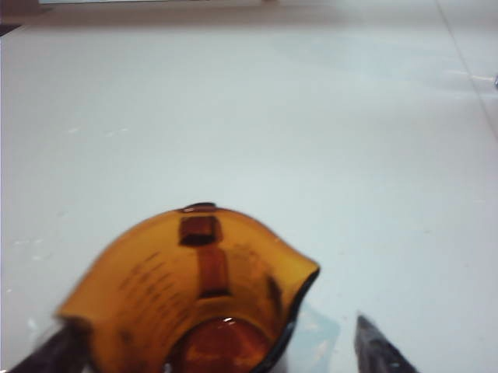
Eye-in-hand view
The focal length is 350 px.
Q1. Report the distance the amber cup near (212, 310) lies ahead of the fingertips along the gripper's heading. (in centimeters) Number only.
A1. 2.7

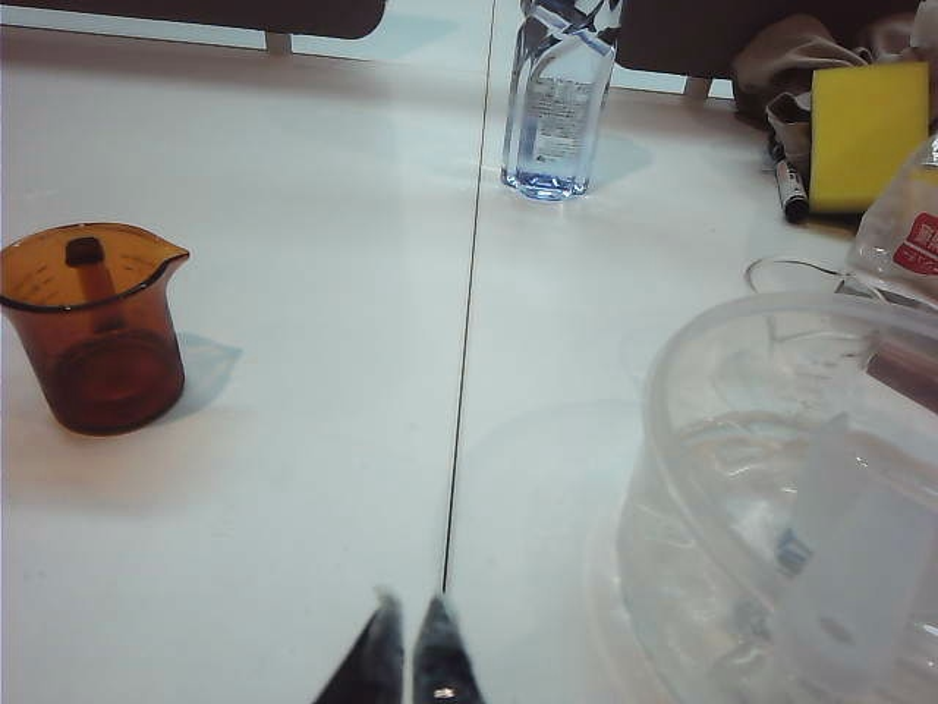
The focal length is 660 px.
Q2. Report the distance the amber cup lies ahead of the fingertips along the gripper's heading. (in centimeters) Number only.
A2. 13.3

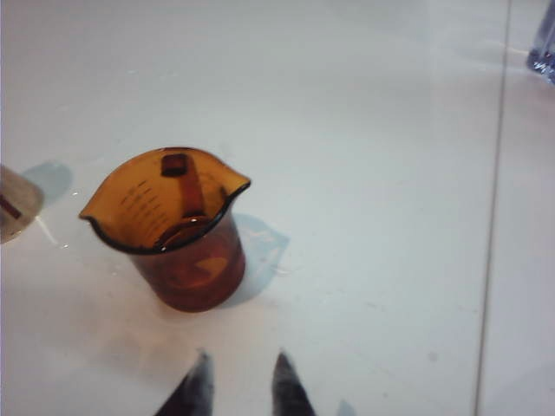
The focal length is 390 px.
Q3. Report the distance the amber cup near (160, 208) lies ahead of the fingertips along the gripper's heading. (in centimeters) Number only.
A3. 10.4

